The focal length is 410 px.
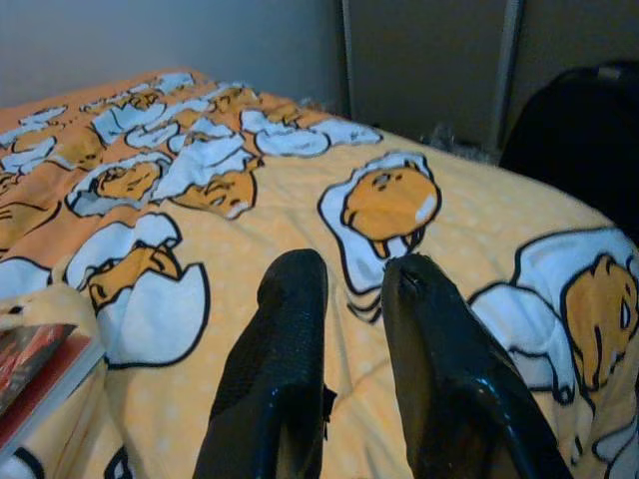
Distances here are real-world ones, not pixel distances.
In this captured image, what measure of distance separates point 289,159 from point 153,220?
0.21 m

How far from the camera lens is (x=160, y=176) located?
2.035 feet

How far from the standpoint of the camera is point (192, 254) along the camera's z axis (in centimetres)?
43.7

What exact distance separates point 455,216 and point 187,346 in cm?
29.5

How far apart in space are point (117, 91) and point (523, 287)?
1082mm

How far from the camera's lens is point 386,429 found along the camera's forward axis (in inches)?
10.79

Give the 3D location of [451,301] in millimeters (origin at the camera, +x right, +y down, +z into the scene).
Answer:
(24, 11, 75)

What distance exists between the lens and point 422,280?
0.08 meters

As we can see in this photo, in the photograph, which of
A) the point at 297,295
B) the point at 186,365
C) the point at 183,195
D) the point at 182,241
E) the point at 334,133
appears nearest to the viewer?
the point at 297,295

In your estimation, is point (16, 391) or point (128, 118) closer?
point (16, 391)

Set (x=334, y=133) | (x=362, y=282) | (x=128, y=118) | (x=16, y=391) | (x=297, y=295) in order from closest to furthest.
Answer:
(x=297, y=295) → (x=16, y=391) → (x=362, y=282) → (x=334, y=133) → (x=128, y=118)

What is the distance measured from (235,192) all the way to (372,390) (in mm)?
333

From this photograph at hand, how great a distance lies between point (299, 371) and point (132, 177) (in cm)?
64.9

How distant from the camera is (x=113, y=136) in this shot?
2.598 ft

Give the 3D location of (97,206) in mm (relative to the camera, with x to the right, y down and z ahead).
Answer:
(-309, -48, 567)

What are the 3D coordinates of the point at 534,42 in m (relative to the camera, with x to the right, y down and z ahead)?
(0.511, -0.471, 0.960)

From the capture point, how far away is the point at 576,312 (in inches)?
14.22

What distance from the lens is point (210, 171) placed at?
602 mm

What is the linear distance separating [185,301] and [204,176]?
26.0cm

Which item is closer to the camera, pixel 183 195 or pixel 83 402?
pixel 83 402

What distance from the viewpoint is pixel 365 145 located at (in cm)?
59.4

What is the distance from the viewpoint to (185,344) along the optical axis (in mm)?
344

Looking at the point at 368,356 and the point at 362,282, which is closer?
the point at 368,356
